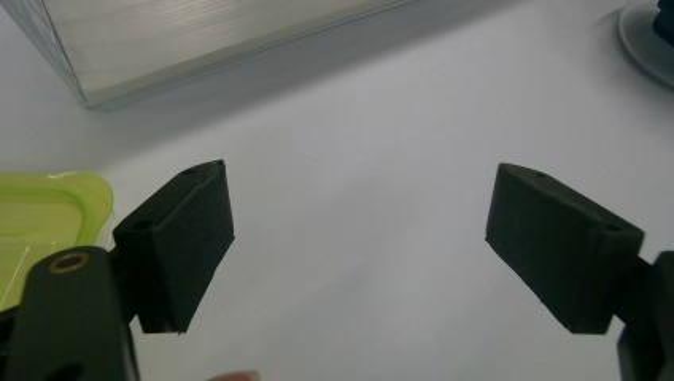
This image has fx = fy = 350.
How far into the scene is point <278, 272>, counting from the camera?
184 mm

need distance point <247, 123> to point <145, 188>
73 mm

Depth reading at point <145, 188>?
197 mm

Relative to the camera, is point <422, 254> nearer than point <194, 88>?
Yes

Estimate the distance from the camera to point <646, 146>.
256 mm

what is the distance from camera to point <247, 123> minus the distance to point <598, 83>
-58 mm

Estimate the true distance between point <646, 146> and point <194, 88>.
331 mm

